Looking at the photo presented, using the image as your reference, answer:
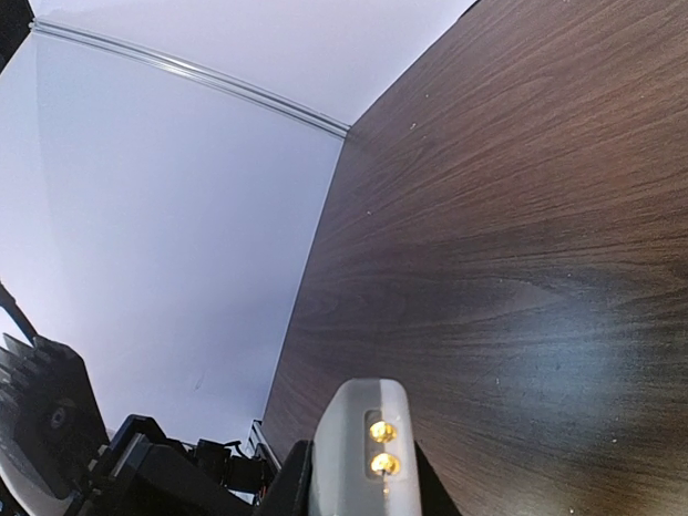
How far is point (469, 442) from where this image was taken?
221 millimetres

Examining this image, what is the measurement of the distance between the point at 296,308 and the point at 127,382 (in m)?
0.40

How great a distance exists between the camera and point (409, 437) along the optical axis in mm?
68

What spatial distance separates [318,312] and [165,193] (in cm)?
44.8

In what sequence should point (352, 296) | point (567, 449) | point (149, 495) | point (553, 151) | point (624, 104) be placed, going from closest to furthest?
1. point (149, 495)
2. point (567, 449)
3. point (624, 104)
4. point (553, 151)
5. point (352, 296)

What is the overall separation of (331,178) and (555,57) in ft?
2.08

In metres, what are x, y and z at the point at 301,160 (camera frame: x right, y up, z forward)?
(-0.102, 0.237, 0.887)

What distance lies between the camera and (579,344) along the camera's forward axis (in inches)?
6.82

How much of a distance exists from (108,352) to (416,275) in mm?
664

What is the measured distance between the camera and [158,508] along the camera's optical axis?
12.3 cm

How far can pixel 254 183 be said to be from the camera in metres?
0.83

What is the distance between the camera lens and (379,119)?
664 millimetres

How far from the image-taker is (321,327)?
563 mm

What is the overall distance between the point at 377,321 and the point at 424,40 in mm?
507

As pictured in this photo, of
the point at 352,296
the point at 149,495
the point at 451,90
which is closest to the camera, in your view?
the point at 149,495

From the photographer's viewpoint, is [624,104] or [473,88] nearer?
[624,104]

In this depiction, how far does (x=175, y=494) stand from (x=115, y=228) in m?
0.74

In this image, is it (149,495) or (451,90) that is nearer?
(149,495)

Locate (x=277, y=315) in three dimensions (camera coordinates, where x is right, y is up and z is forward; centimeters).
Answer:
(-14.5, -12.4, 80.7)

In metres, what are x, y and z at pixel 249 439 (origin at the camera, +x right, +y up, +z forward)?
(-0.208, -0.398, 0.745)

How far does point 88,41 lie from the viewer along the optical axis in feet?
2.29

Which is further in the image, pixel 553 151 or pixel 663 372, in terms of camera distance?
pixel 553 151

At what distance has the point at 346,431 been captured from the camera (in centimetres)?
6.8
